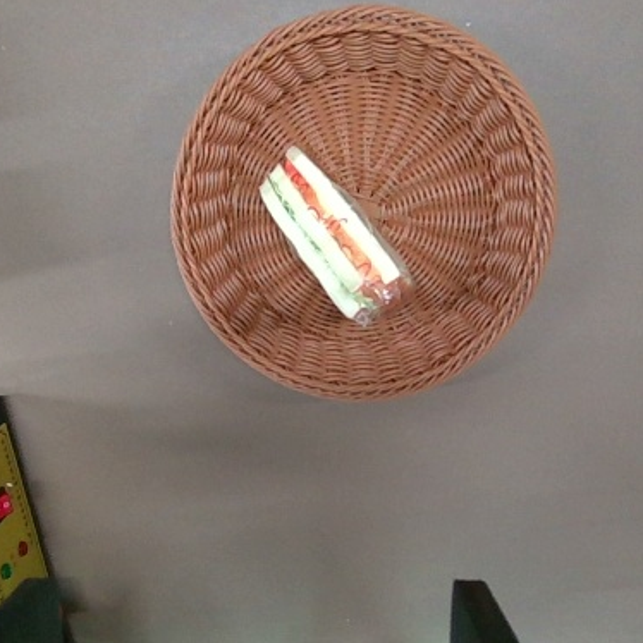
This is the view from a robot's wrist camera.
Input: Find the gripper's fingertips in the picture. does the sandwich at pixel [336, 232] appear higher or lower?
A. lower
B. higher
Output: B
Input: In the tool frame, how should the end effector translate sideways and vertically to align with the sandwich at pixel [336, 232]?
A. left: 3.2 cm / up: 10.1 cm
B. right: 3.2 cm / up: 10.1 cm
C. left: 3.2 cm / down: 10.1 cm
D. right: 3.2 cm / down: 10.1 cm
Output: B
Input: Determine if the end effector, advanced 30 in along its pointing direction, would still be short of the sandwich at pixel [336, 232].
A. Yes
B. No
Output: B
